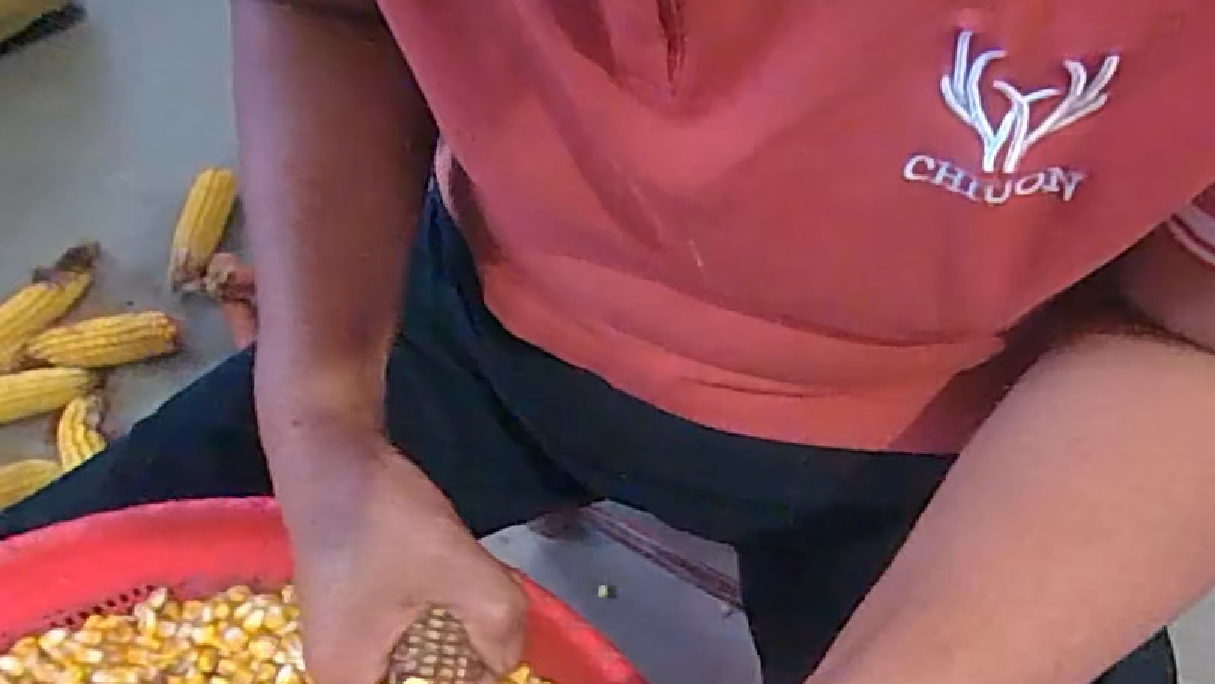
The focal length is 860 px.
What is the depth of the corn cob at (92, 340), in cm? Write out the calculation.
Opposite edges: (24, 354), (180, 329)
Physical size ≈ 16.8 cm
Size in the image = √((180 − 24)² + (354 − 329)²) = 158 px
Depth = focal length × physical size ÷ size in the image = 860 × 16.8 ÷ 158 = 91.4 cm
